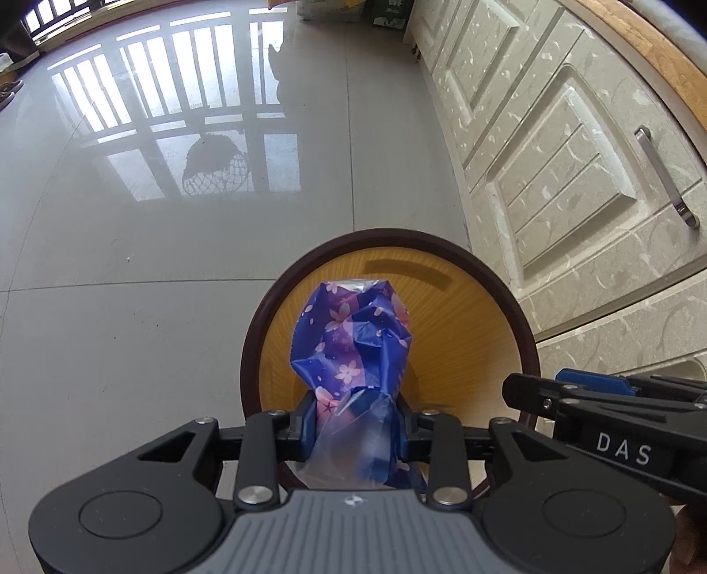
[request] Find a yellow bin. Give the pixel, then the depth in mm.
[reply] column 486, row 309, 299 millimetres
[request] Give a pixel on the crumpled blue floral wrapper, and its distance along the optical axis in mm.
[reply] column 351, row 340, 153 millimetres
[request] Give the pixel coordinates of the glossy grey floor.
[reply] column 133, row 287
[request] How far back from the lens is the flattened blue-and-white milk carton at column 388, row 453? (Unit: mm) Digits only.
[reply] not visible
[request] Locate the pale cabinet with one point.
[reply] column 575, row 155
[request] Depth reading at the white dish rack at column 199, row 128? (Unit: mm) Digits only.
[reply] no white dish rack in view
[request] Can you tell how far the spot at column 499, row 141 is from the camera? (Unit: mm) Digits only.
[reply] 422
